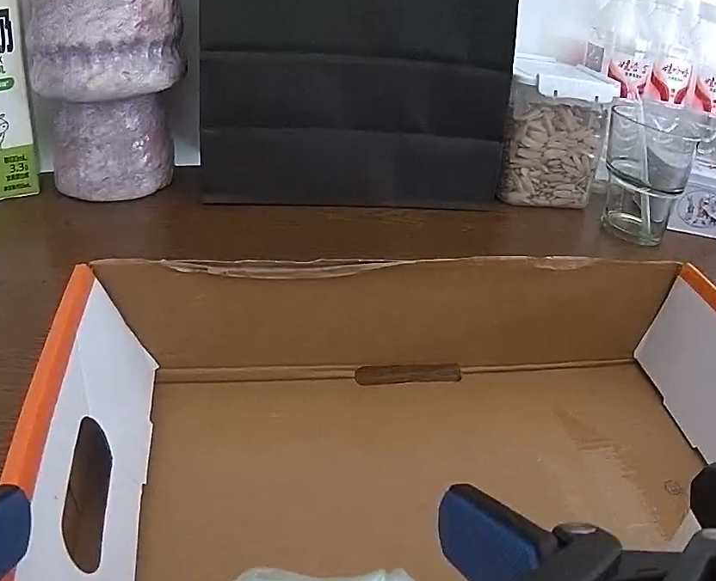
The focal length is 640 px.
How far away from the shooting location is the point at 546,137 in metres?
0.542

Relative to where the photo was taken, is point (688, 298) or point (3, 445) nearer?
point (3, 445)

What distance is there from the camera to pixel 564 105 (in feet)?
1.735

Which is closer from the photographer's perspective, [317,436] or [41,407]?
[41,407]

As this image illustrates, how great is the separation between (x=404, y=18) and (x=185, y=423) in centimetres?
35.1

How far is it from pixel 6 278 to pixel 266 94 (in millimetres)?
241

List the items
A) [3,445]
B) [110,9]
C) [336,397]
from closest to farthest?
[3,445] → [336,397] → [110,9]

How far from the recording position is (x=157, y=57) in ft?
1.519

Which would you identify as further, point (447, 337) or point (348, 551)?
point (447, 337)

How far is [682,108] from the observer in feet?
1.988

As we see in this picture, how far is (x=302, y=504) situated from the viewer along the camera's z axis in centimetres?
26.0

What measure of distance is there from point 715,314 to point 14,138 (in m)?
0.533

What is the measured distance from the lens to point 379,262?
308 millimetres

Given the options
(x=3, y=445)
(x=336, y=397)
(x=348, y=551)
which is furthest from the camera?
(x=336, y=397)

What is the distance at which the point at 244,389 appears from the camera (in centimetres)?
31.6

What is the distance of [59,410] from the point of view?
204 mm

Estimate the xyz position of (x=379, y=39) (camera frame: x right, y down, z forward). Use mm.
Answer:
(22, -195, 478)

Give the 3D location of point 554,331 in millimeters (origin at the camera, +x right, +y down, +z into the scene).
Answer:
(111, 21, 348)

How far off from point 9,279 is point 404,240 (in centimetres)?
29.1

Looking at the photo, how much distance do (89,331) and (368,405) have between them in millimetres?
140

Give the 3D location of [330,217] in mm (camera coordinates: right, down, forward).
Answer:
(-21, -59, 516)

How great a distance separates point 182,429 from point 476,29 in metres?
0.378

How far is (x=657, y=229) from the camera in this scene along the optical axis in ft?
1.761
